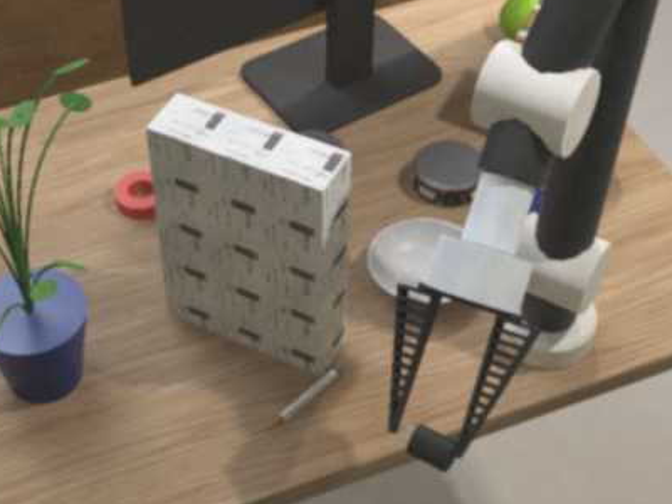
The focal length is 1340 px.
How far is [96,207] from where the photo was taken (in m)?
1.545

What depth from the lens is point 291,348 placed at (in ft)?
4.497

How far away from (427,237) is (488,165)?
15.17 inches

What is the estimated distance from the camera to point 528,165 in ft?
3.650

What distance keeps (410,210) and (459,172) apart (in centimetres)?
7.1

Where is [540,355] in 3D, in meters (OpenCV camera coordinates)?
(0.207, 0.105, 1.375)

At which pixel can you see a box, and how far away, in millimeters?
[252,231], 1270 millimeters

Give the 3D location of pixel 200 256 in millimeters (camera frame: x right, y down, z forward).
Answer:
(-136, 4, 1337)

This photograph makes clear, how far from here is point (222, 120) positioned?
1.249 m

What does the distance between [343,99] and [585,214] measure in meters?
0.479

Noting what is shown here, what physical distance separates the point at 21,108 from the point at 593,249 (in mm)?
561

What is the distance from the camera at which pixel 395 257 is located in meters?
1.488

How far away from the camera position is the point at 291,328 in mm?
1347

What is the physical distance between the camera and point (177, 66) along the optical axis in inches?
60.25

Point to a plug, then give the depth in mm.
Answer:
[430, 447], 1133 mm

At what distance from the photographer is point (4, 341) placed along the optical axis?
4.185 ft
